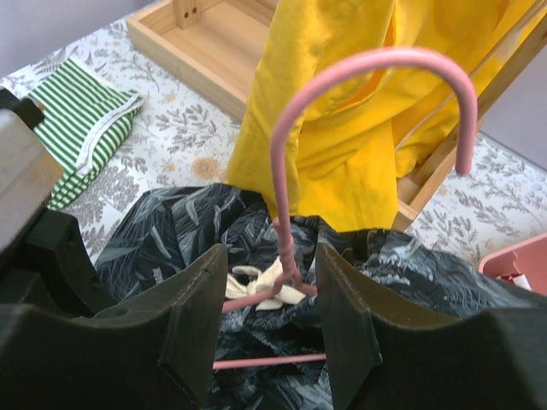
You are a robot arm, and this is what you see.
1. Give the depth of point (385,107) relative to the camera. Roughly is fine. Say it as you would aloud.
three hundred eighty millimetres
2. Give the depth of the yellow garment at (342,128) relative to the camera. Roughly is fine. Say it as you would aloud.
three hundred sixty-six millimetres
3. Give the depth of point (426,143) relative to the camera. Roughly is fine. Say it as you would aloud.
four hundred sixty-six millimetres
4. Give the depth of point (252,73) relative to the camera. Roughly is fine. Say it as you would aloud.
five hundred ninety-three millimetres
5. Give the depth of point (405,307) relative to the camera. Roughly is fine. Say it as you would aloud.
eighty-one millimetres
6. Give the depth of point (378,341) relative to the camera. Roughly is fine. Say it as you would aloud.
sixty millimetres
7. Roughly how far is the yellow garment at (342,128) from point (405,307) in the actual scene? Roughly is fine. Say it as you would aloud.
three hundred nine millimetres
8. What's the spatial distance between point (378,341) and point (252,73)? Roughly is fine. Say it as you would aloud.
five hundred ninety-eight millimetres
